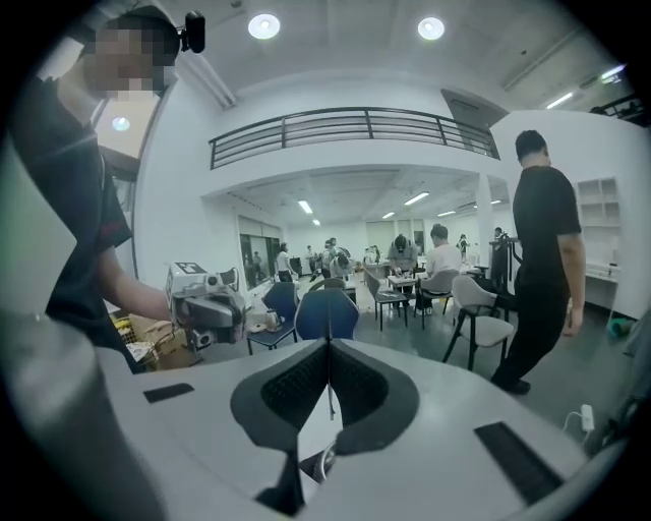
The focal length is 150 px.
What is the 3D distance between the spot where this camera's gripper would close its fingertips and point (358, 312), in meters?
1.10

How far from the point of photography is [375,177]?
331.9 cm

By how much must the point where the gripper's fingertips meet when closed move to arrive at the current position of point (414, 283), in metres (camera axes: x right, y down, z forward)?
(1.507, 0.266, 2.369)

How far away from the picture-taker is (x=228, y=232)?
3589 millimetres

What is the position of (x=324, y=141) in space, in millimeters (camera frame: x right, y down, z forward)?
(-62, -2450, 2598)

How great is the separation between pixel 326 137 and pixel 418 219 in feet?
18.14

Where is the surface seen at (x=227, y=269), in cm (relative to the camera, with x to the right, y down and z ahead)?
(-255.6, 10.4, 351.9)

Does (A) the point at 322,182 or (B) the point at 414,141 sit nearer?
(B) the point at 414,141

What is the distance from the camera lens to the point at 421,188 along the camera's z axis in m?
3.89

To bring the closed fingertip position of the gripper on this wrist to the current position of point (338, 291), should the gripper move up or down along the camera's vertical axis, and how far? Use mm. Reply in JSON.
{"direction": "down", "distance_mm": 152}

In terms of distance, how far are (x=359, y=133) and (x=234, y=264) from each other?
169.32 inches

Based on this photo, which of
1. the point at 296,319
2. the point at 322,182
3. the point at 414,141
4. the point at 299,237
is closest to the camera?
the point at 296,319

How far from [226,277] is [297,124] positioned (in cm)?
330.1

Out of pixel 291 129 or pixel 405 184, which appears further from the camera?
pixel 405 184

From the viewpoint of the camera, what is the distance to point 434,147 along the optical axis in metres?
2.21

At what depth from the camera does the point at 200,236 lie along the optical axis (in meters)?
2.67

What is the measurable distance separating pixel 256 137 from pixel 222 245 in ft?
8.54

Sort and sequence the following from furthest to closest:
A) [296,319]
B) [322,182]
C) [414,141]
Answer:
1. [322,182]
2. [414,141]
3. [296,319]

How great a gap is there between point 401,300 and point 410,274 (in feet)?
4.23

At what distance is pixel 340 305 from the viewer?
1.15 m

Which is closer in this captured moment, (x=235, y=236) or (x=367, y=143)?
(x=367, y=143)

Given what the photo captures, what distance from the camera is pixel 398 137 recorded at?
2.50 meters

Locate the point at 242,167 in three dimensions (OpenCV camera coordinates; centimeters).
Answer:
(-168.3, -192.5, 252.0)

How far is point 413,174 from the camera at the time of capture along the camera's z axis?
311.6cm

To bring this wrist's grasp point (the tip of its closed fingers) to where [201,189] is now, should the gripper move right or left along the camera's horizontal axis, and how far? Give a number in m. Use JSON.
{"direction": "left", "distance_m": 2.729}

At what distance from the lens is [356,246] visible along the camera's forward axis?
6.69 meters

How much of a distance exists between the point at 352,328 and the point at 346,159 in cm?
267.2
